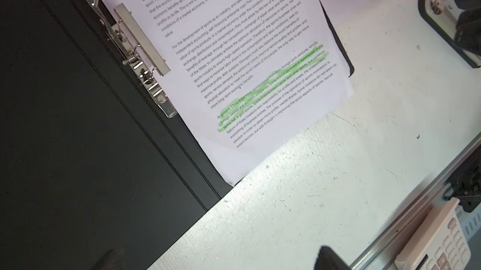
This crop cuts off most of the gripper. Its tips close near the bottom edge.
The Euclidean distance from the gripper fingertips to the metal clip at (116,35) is 0.21 meters.
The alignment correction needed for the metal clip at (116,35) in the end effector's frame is 0.09 meters left and 0.05 meters up.
